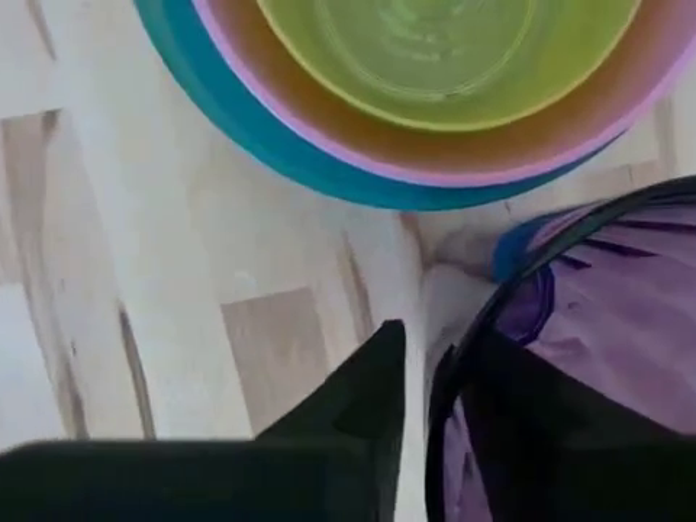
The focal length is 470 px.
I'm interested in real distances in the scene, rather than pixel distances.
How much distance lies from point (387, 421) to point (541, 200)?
0.182m

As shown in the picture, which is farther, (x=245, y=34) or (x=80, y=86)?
(x=80, y=86)

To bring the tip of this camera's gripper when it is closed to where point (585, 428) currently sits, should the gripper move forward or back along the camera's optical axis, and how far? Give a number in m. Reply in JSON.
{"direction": "back", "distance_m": 0.051}

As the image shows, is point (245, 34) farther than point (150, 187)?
No

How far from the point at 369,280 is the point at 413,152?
100 mm

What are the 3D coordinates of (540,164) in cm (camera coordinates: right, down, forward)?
(5.3, -2.7, 12.4)

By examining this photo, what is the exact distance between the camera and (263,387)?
23.2 centimetres

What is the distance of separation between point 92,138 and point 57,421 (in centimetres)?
13.7

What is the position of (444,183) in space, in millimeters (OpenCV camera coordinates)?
(27, -22, 129)

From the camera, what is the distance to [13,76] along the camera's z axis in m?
0.224

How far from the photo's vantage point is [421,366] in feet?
0.741

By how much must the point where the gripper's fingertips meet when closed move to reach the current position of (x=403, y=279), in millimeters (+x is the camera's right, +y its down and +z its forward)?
(5, -10, 115)

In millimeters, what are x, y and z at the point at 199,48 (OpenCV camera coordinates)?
(-41, -59, 134)

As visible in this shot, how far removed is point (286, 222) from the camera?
0.732 feet

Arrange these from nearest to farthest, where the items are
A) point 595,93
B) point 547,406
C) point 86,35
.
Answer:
point 547,406 → point 595,93 → point 86,35

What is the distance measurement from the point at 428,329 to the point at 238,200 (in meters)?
0.108

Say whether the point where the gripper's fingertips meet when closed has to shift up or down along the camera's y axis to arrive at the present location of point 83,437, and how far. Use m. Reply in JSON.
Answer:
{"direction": "down", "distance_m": 0.067}

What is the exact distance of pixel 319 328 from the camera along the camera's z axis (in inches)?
8.94

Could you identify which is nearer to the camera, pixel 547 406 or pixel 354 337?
pixel 547 406

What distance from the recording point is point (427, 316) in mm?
223

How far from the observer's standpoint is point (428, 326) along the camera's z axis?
224 millimetres

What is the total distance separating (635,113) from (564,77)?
0.079ft

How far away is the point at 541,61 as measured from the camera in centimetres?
14.6

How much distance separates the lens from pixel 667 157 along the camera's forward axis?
0.682ft

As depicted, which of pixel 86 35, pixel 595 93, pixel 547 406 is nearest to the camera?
pixel 547 406

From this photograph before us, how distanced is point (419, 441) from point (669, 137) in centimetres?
19.1

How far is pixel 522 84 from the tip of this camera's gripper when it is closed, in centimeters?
9.1
